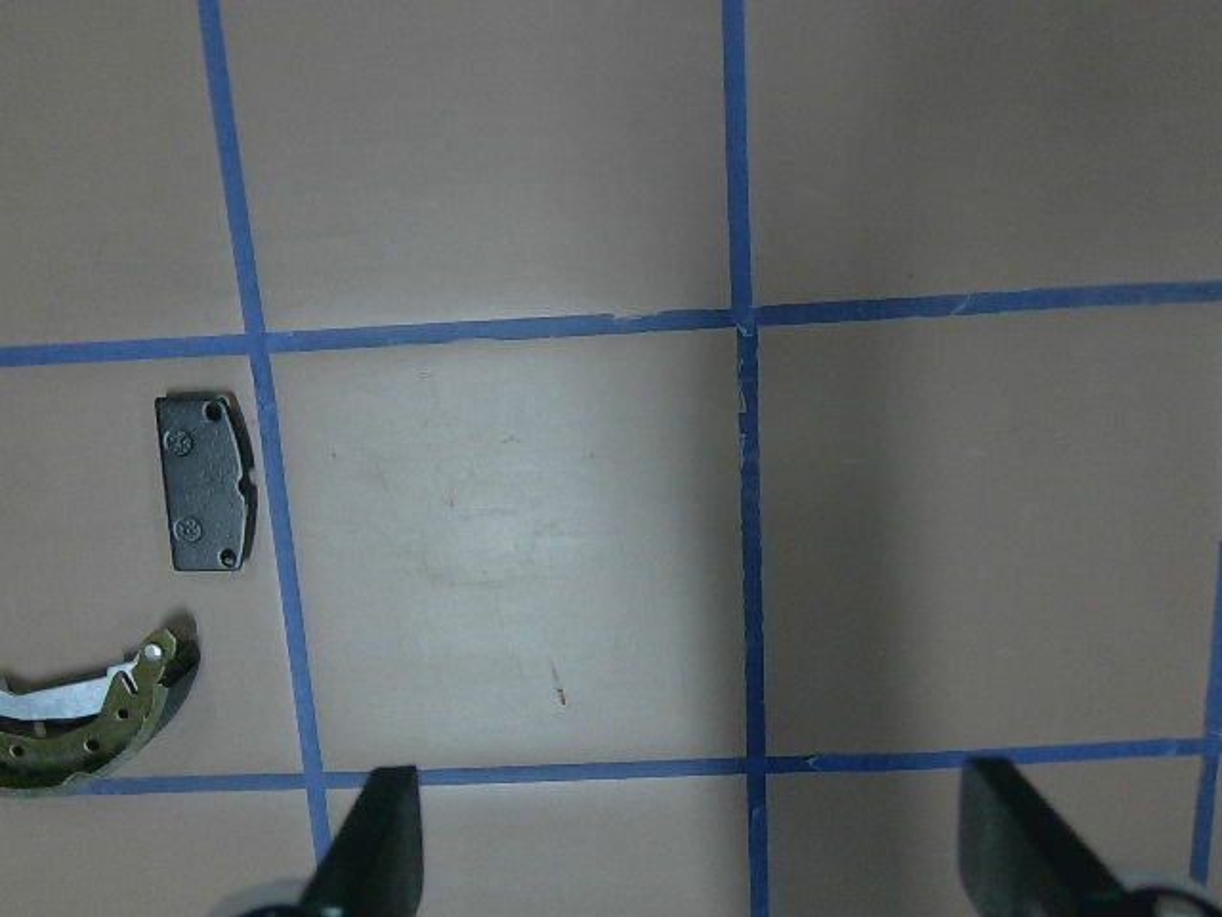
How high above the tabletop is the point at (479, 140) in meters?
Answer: 0.000 meters
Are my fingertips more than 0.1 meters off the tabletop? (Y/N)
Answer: Y
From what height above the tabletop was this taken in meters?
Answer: 0.436 meters
